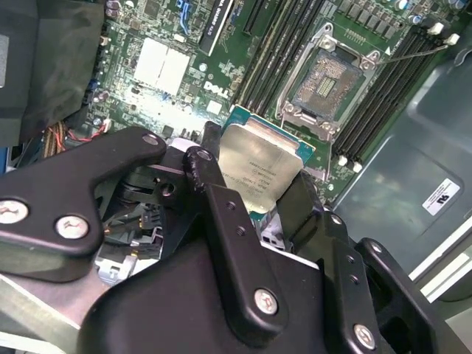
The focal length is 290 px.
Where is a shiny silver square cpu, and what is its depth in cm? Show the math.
Location: (258, 173)
Edges: (221, 137), (288, 186)
Size in pixels = sqrt((288 - 221)^2 + (186 - 137)^2) = 83 px
Actual size: about 4.2 cm
Depth = focal length * actual size / size in pixels = 290 * 4.2 / 83 = 14.7 cm
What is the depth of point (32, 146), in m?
0.255
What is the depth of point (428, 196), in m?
0.247
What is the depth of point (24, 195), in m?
0.061
